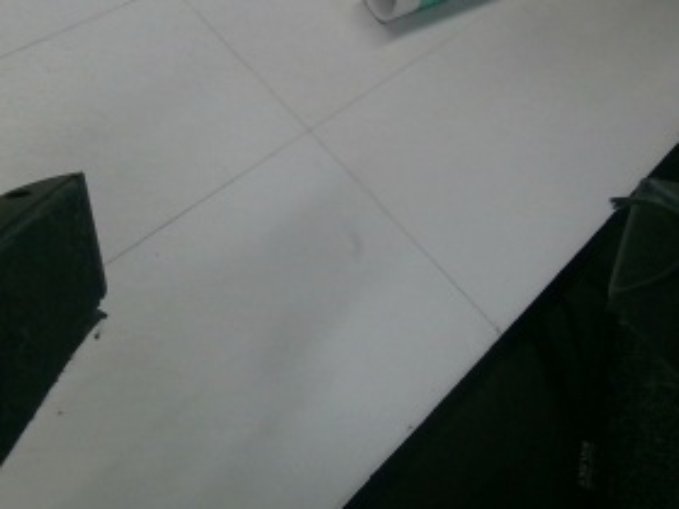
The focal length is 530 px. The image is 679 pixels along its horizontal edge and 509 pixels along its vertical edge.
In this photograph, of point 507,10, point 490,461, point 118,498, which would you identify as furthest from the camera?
point 507,10

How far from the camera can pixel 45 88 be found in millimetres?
192

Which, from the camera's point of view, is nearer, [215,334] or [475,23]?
[215,334]

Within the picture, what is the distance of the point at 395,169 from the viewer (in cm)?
21.4

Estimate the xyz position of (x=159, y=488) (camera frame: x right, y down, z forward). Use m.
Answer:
(-0.052, 0.068, 0.152)

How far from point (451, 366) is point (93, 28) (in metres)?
0.192

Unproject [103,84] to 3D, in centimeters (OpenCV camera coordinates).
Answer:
(-9.1, -6.6, 19.9)

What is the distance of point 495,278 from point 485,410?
0.049 m

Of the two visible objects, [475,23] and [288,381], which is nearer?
[288,381]

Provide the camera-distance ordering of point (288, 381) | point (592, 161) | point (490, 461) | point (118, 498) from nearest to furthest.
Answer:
point (118, 498) → point (288, 381) → point (490, 461) → point (592, 161)

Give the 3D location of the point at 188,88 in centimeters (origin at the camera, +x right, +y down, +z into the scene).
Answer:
(-6.0, -6.6, 20.7)

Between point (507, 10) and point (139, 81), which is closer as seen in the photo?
point (139, 81)

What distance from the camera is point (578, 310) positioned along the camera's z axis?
0.228 m

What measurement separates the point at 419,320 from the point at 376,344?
0.063 feet

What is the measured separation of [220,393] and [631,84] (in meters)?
0.246

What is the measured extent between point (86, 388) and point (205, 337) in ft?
0.125

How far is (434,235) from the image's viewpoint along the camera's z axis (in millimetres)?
206

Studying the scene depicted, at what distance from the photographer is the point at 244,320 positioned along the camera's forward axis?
0.177 m

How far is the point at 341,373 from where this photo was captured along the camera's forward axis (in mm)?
177

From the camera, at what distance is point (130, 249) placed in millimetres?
177

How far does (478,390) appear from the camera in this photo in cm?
19.9

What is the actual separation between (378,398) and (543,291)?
0.266ft

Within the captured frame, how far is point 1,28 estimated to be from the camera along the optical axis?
19.8cm
